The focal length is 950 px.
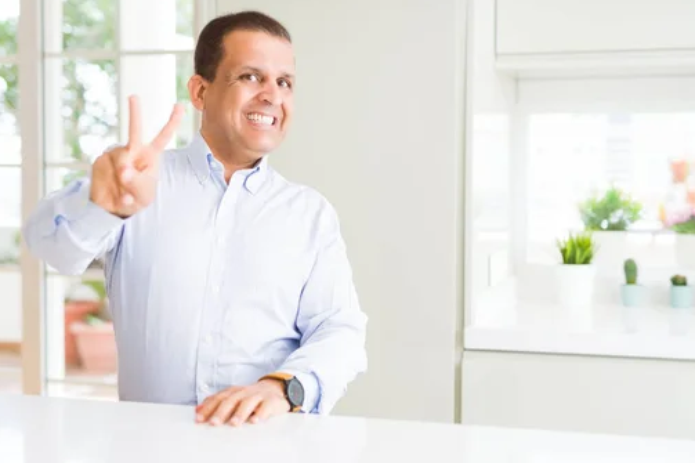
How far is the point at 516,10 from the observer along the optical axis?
2861 millimetres

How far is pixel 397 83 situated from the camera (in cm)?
261

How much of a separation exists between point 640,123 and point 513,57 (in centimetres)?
71

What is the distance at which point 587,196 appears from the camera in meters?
3.40

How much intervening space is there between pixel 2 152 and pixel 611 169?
223cm

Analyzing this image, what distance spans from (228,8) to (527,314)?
4.18 feet

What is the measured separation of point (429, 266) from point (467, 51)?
596 mm

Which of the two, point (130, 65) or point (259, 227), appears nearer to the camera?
point (259, 227)

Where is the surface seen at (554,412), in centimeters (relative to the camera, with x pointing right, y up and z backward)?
(56, -49, -255)

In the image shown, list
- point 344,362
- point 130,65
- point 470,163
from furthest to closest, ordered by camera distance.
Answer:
1. point 130,65
2. point 470,163
3. point 344,362

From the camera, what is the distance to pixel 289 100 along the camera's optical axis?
6.33ft

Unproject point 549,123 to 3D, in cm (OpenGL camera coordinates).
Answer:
(72, 39, -341)

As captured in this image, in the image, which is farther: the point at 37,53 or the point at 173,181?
the point at 37,53

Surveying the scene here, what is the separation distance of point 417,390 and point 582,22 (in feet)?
3.95

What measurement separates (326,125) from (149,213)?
0.92 metres

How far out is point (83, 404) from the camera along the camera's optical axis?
1488mm

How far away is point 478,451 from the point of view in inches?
48.4

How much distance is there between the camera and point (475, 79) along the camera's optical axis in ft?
8.61

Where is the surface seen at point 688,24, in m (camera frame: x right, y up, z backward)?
(1.00, 0.61, -2.79)

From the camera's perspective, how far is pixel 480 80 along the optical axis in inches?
106

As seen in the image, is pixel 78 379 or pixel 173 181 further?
pixel 78 379

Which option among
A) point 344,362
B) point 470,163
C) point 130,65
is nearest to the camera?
point 344,362

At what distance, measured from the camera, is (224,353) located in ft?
5.92
